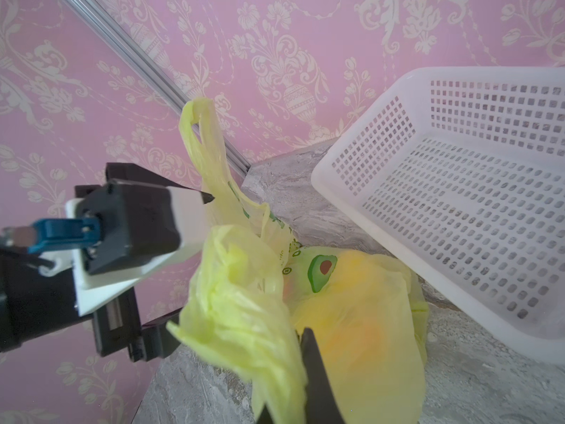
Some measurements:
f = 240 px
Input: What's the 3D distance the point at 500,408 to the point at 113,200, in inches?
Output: Around 13.7 inches.
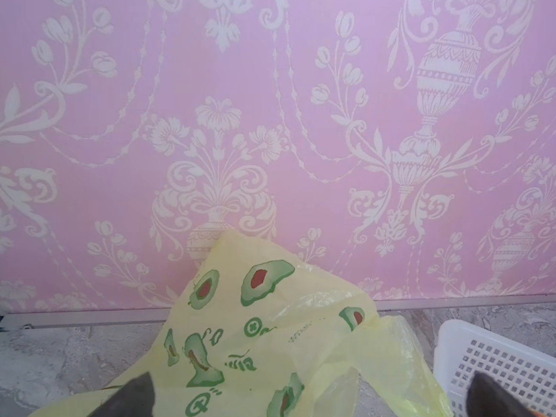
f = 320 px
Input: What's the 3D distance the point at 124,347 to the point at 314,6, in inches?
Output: Around 18.9 inches.
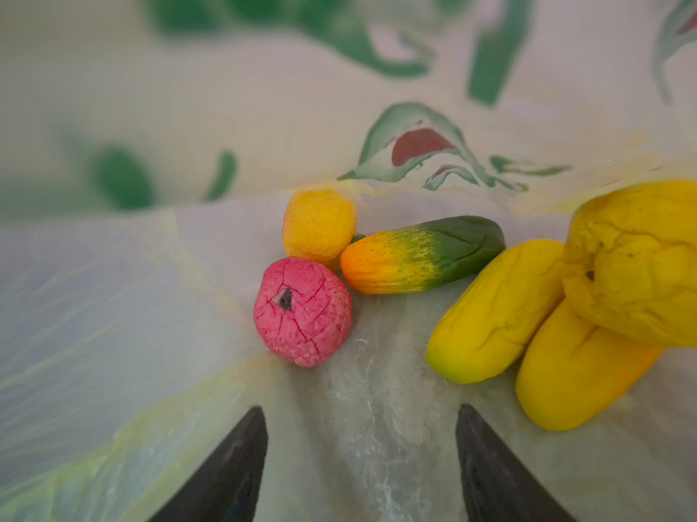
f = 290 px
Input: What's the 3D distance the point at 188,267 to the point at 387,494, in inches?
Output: Around 10.3 inches.
